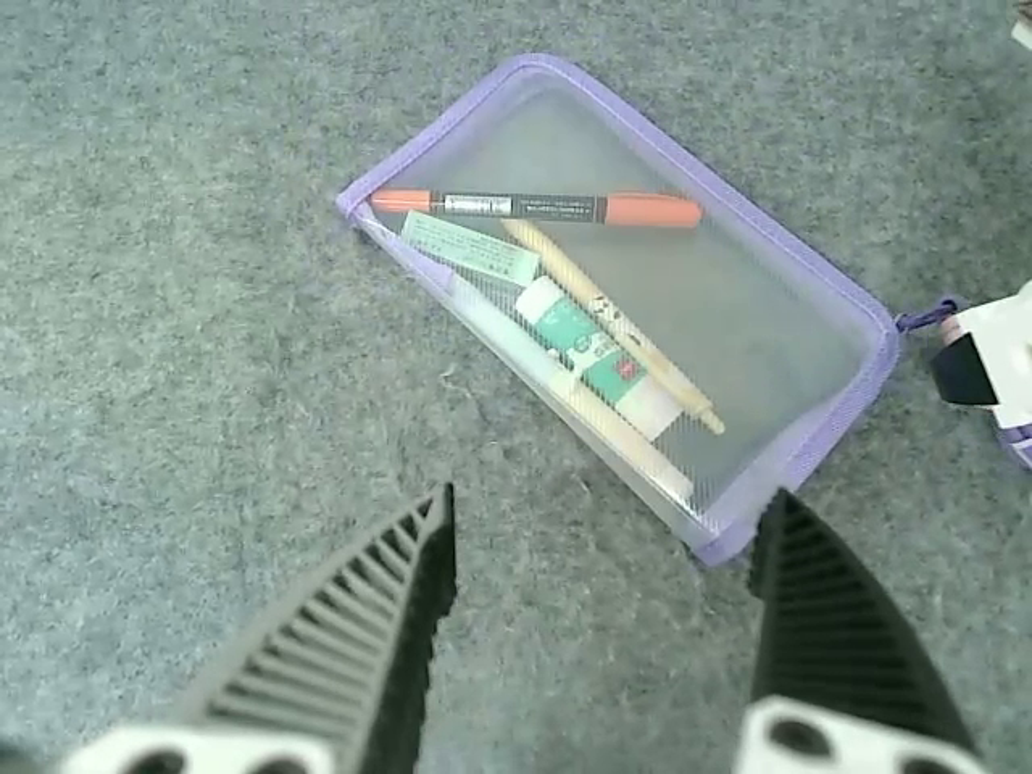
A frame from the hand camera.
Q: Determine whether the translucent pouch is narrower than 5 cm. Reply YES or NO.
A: NO.
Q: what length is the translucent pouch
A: 22.7 cm.
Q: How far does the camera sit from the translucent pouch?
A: 31.4 cm.
